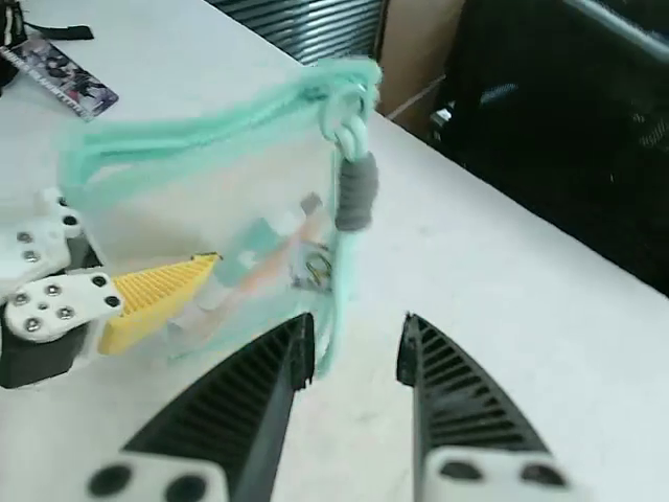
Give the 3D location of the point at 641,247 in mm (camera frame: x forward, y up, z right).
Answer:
(637, 5, 399)

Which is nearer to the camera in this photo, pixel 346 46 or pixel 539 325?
pixel 539 325

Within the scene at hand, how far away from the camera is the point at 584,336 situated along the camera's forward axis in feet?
1.421

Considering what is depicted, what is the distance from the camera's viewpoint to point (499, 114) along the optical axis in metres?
0.685

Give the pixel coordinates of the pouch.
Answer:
(208, 199)

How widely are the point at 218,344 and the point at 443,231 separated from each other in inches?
9.93

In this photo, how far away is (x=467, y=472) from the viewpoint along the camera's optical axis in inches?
3.01

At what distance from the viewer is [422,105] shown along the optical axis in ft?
5.218

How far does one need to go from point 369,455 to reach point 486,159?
544mm

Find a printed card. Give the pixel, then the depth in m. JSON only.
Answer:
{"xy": [59, 68], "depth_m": 0.471}

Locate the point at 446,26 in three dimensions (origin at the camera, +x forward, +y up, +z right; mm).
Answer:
(1427, 678, 308)

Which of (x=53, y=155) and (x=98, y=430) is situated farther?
(x=53, y=155)

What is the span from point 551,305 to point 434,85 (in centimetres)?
129.4

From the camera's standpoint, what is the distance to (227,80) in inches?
22.31

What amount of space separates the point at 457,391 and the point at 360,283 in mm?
320

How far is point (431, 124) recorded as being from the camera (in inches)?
33.19

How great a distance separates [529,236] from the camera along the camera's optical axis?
0.502 metres

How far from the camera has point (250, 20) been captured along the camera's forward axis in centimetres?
93.7
